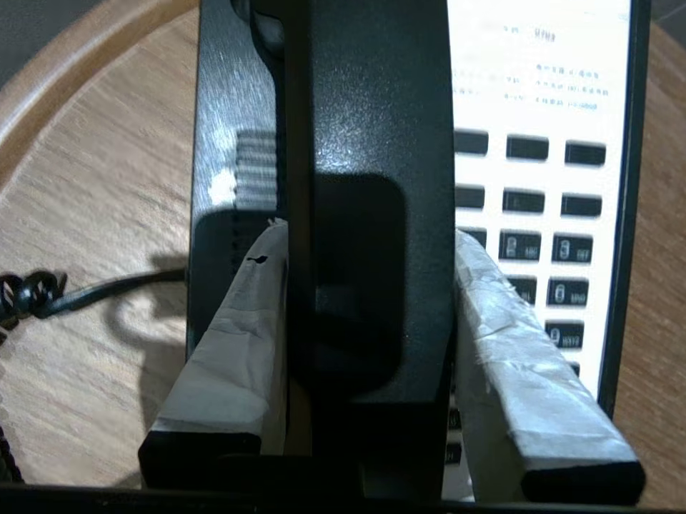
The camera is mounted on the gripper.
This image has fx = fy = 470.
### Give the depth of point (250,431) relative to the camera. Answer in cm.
6.1 centimeters

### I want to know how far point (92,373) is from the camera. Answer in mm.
171 millimeters

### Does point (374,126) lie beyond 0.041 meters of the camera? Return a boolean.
True

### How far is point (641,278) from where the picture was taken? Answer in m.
0.227 meters

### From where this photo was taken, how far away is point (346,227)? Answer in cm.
9.0 centimeters

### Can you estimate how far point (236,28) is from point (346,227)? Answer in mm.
78 millimeters

